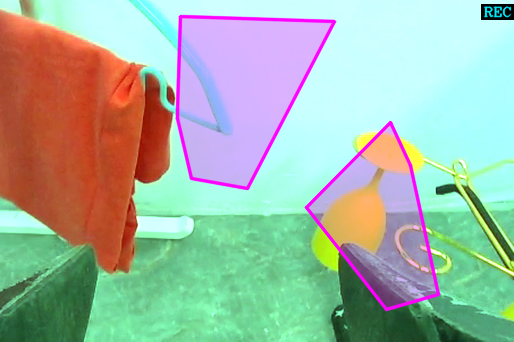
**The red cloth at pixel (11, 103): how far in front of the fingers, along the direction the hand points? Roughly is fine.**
24cm.

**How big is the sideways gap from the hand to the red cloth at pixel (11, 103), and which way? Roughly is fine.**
19cm left.

